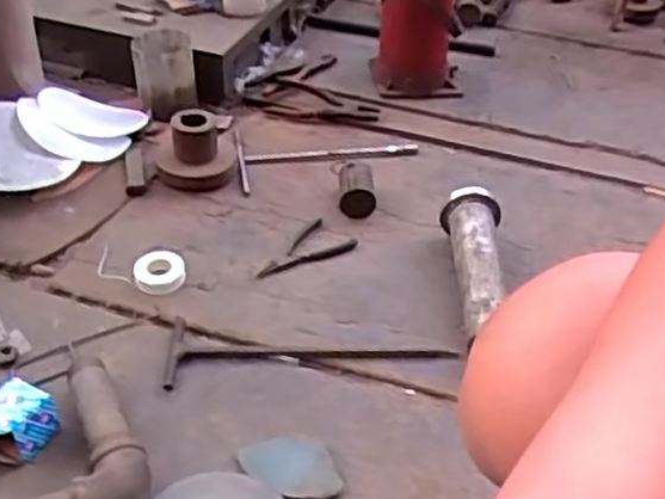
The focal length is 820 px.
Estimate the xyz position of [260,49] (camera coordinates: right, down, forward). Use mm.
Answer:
(-151, -423, 1752)

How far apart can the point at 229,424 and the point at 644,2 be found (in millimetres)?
1738

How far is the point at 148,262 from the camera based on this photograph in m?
1.113

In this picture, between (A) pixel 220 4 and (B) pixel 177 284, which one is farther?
(A) pixel 220 4

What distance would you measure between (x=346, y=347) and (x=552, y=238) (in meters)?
0.406

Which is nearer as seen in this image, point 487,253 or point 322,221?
point 487,253

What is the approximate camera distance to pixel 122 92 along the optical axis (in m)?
1.600

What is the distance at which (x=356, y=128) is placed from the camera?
1521 mm

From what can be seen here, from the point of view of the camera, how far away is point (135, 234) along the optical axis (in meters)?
1.197

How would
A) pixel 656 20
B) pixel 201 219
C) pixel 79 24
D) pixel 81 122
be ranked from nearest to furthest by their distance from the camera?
pixel 201 219 → pixel 81 122 → pixel 79 24 → pixel 656 20

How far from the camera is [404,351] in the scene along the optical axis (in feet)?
3.315

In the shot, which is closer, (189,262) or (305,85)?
(189,262)

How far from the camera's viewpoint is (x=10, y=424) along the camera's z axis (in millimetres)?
850

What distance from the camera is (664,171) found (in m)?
1.413

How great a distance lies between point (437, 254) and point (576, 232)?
23.3 cm

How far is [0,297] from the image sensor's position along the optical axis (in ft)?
3.543

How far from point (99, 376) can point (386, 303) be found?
37.0cm

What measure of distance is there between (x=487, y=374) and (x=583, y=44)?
1769 millimetres

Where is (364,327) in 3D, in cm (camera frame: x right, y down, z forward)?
(4.1, 10.0, 104.7)

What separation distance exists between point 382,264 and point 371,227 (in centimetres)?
10.7

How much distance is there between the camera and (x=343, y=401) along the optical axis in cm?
94.8

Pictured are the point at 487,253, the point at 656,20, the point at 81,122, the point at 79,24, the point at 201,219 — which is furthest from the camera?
the point at 656,20

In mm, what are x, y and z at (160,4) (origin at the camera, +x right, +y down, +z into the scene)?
(-353, -504, 1713)
